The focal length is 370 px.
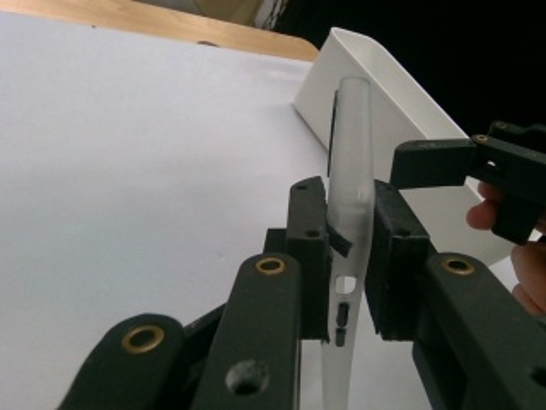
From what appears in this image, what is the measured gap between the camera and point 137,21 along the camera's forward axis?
0.429m

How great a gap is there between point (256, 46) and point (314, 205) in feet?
1.639

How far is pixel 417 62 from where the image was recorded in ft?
3.129

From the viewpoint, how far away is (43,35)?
30.4cm

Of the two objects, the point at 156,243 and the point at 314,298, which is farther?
the point at 156,243

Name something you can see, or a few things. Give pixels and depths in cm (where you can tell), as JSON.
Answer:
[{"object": "bin", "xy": [384, 84]}, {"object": "case", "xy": [352, 146], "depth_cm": 9.4}]

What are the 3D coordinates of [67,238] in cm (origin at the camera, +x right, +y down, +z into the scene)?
(-11.2, 1.8, 21.0)

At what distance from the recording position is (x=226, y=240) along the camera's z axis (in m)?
0.260

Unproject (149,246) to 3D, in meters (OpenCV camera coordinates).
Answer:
(-0.074, 0.025, 0.229)

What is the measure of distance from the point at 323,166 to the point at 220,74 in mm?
145

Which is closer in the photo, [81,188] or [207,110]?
[81,188]

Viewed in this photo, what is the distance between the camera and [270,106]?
397mm

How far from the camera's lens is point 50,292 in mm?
189

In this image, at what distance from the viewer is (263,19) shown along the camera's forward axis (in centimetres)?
171.1

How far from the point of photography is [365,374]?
0.243m

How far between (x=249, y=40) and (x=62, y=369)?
1.605ft

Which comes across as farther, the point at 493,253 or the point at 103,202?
the point at 493,253

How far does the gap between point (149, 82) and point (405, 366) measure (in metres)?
0.309
